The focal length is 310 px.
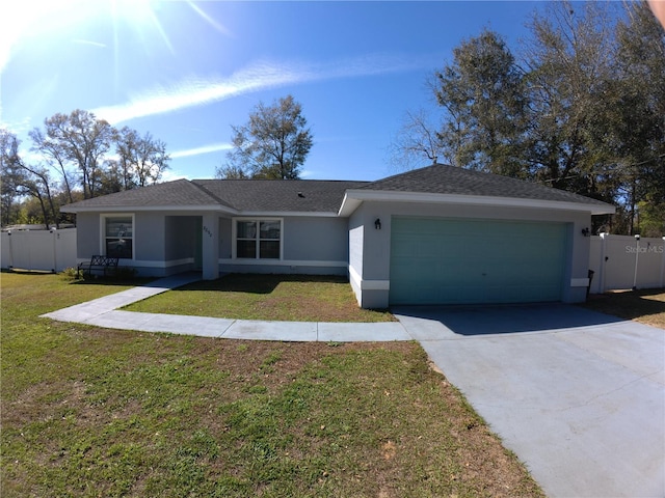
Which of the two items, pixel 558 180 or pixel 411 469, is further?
pixel 558 180

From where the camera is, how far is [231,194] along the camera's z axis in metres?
15.7

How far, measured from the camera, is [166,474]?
2457 millimetres

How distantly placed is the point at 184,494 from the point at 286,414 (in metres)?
1.16

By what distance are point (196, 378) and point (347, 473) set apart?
7.94 feet

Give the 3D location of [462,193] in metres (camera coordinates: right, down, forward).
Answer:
(3.04, -1.30, 7.24)

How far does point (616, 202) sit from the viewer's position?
18.8 metres

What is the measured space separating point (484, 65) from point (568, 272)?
694 inches

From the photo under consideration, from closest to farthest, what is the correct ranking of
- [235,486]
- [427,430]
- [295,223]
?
1. [235,486]
2. [427,430]
3. [295,223]

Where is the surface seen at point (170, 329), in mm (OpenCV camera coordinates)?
(-3062, 1526, 5887)

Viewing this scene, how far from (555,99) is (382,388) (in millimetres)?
19588

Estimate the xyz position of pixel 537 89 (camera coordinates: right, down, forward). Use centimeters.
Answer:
(1193, -927, 1806)

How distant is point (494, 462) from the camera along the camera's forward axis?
267cm

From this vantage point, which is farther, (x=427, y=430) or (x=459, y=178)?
(x=459, y=178)

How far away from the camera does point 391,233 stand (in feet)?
25.3

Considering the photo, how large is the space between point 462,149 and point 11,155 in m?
43.4

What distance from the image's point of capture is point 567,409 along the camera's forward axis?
3.46 metres

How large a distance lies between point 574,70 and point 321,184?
13778 mm

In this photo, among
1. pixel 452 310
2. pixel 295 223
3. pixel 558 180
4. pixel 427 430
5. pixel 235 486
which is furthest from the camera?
pixel 558 180

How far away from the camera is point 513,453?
9.11 feet

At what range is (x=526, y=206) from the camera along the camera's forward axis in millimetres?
7715

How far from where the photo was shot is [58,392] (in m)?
3.65

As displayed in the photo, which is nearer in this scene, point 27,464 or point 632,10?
point 27,464
